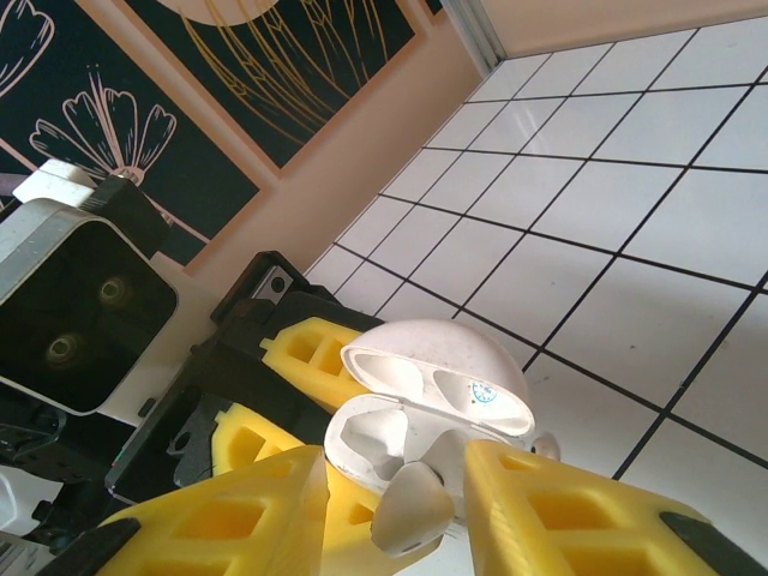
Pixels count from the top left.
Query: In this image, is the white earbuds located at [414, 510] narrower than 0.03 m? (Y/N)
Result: Y.
